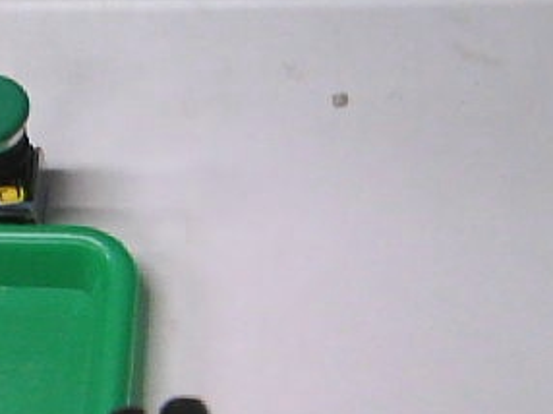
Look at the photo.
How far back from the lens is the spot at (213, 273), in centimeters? The depth is 44.0 centimeters.
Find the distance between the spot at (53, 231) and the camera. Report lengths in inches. The camera is 16.3 inches from the spot at (53, 231).
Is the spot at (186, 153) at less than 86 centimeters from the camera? yep
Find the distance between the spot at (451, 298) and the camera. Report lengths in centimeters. Maybe 44.0 centimeters.
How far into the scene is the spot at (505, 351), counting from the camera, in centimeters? Approximately 42.7 centimeters.
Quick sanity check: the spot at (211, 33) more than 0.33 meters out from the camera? yep
